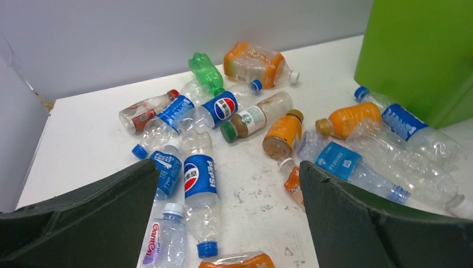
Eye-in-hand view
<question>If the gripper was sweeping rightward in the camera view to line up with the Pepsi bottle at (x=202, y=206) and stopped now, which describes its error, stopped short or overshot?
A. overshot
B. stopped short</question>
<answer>A</answer>
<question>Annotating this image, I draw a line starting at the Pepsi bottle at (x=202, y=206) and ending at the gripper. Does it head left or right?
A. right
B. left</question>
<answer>A</answer>
